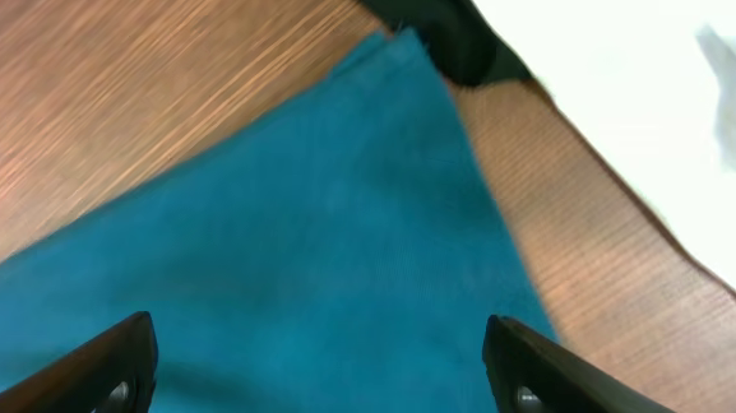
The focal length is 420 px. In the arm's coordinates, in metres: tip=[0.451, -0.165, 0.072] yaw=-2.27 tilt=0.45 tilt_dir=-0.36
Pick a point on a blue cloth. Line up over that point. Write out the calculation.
Blue cloth: pixel (311, 254)
Where the gripper would land: (359, 266)
Gap right in the image ≈ -0.019 m
Gap up in the image ≈ 0.005 m
Image right, in the arm's axes = (cos(yaw), sin(yaw)) = (cos(-2.27), sin(-2.27)) = (-0.644, -0.765)
Image up, in the arm's axes = (-sin(yaw), cos(yaw)) = (0.765, -0.644)
Move = gap right × image right + gap up × image up = -0.019 × (-0.644, -0.765) + 0.005 × (0.765, -0.644) = (0.016, 0.011) m
New position = tip + move = (0.451, -0.165) + (0.016, 0.011) = (0.467, -0.154) m
Length of the move = √(0.016² + 0.011²) = 0.019 m
Lined up to begin with (within 0.02 m)? 0.019 < 0.02, so yes
